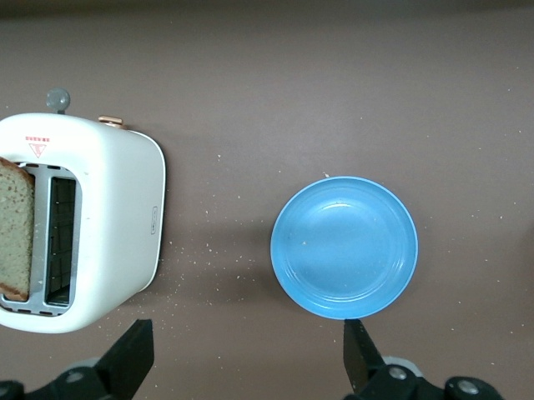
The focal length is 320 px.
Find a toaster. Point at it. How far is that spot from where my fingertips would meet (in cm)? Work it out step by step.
Where the fingertips would meet: pixel (249, 325), depth ≈ 16.4 cm
Toaster: pixel (97, 171), depth ≈ 30.8 cm
Forward = object depth - fingertip depth = 30.8 - 16.4 = 14.4 cm
Right of the fingertips ≈ -15.5 cm
Down from the fingertips ≈ -9.3 cm
Distance = √(forward² + right² + down²) = √(14.4² + (-15.5)² + (-9.3)²) = 23.1 cm
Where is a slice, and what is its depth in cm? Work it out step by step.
Location: (17, 183)
Opposite edges: (17, 165), (17, 300)
Span in pixels = 300 - 165 = 135 px
Physical span ≈ 13.3 cm
Distance from the camera = focal length · physical span / span in pixels = 320 · 13.3 / 135 = 31.5 cm
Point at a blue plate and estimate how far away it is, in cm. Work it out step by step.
Location: (344, 241)
Opposite edges: (270, 247), (417, 247)
Span in pixels = 417 - 270 = 147 px
Physical span ≈ 19.9 cm
Distance from the camera = focal length · physical span / span in pixels = 320 · 19.9 / 147 = 43.3 cm
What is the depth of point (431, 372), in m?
0.470
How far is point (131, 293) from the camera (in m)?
0.411
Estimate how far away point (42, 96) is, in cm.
46.9
